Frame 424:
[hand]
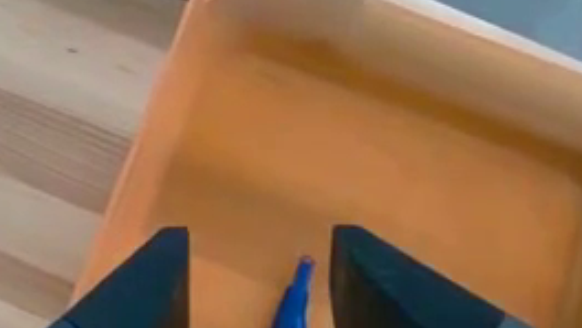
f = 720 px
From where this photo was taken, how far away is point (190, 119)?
28.9 cm

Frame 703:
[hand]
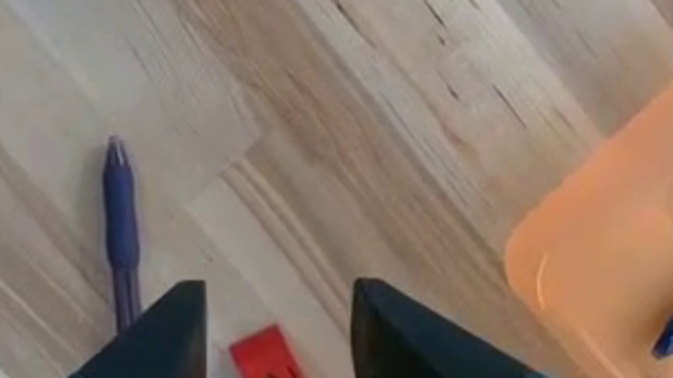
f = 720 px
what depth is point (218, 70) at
25.4 cm

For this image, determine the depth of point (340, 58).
26.3 cm

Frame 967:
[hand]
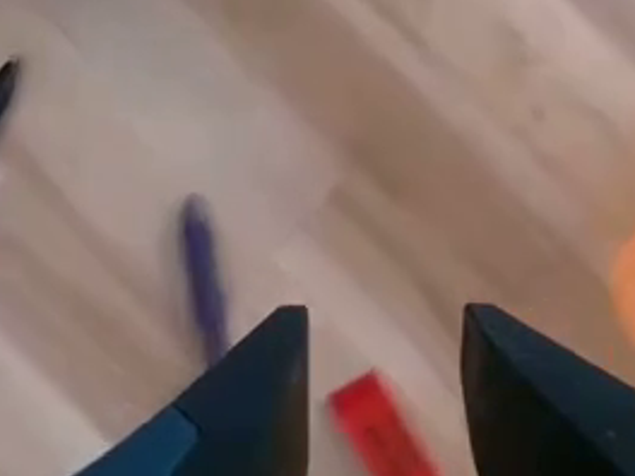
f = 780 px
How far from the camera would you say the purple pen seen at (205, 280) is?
27.2 cm

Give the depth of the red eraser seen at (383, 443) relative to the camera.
27.4 cm

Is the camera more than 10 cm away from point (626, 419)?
Nope

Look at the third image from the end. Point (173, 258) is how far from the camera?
9.1 cm

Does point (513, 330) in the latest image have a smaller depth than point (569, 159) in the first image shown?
Yep

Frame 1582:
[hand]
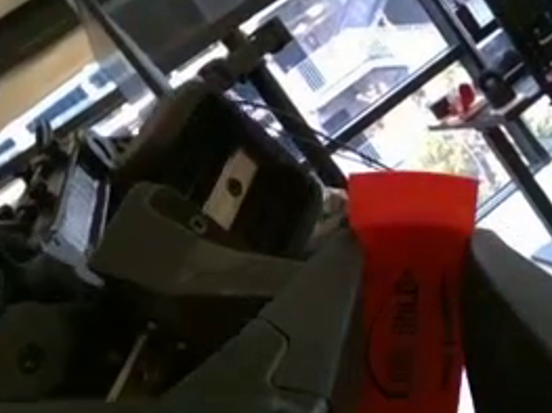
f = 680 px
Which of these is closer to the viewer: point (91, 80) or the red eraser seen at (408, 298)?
The red eraser seen at (408, 298)

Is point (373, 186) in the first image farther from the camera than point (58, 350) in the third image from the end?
Yep

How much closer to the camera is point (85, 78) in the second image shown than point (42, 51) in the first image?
3.9 cm

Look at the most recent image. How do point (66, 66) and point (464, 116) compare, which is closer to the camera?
Point (464, 116)

